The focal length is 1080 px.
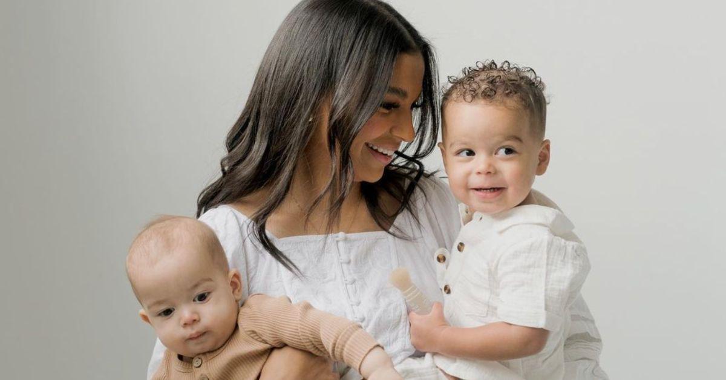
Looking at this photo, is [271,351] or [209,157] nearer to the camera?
[271,351]

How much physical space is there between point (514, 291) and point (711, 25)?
204 centimetres

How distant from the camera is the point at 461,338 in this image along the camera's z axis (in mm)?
2225

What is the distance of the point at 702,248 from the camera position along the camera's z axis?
3885 mm

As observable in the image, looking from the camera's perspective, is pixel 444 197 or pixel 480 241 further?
pixel 444 197

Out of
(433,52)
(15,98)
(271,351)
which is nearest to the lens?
(271,351)

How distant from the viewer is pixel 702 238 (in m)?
3.88

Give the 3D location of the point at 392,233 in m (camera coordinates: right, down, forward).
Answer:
(0.07, 0.11, 2.64)

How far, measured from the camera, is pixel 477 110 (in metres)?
2.21

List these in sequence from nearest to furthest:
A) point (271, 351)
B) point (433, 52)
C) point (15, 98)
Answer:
point (271, 351)
point (433, 52)
point (15, 98)

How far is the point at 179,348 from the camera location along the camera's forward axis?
7.38 feet

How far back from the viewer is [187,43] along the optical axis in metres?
3.79

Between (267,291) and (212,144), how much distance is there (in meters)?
1.46

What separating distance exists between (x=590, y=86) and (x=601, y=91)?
0.14ft

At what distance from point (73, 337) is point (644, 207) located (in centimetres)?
206

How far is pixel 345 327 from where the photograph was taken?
7.08ft

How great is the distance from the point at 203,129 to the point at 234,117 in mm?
118

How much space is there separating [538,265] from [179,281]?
725 millimetres

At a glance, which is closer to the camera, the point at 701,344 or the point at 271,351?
the point at 271,351

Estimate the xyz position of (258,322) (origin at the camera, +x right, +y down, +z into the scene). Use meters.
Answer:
(-0.22, 0.28, 2.25)

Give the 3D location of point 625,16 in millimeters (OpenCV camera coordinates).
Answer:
(929, -614, 3828)

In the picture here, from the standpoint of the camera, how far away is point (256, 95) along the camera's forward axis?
263 centimetres

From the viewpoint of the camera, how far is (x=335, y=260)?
2.55m
